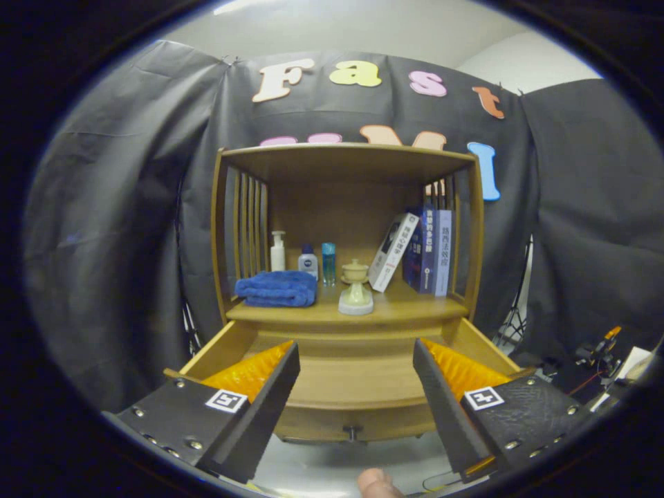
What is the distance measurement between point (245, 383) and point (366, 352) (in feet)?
1.496

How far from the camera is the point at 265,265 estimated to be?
705 millimetres

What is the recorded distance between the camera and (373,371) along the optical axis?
39.8 centimetres

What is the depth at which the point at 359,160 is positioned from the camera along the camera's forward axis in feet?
1.593

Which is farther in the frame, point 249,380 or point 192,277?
point 192,277

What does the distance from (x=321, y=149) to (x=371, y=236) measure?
0.417 meters

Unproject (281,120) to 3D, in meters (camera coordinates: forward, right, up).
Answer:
(0.759, -0.219, 0.590)

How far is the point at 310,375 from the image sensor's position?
391 millimetres

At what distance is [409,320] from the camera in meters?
0.416

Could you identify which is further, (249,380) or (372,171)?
(372,171)

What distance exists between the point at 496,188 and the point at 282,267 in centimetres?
94.1

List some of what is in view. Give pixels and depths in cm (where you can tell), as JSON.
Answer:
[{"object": "small knob", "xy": [351, 434]}, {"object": "wooden cabinet", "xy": [347, 166], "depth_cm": 53.2}, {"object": "countertop", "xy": [395, 308], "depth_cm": 47.3}, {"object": "folded blue towel", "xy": [277, 288], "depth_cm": 47.8}, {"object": "pale ceramic stand", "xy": [355, 290], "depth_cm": 46.7}]

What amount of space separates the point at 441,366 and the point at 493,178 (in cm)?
101.4

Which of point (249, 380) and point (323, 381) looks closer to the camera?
point (249, 380)

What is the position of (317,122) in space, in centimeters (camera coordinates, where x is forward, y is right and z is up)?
(75.6, -7.2, 56.4)

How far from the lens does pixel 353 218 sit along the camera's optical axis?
2.477 ft

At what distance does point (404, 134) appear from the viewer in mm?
756

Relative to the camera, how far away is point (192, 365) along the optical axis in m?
0.265
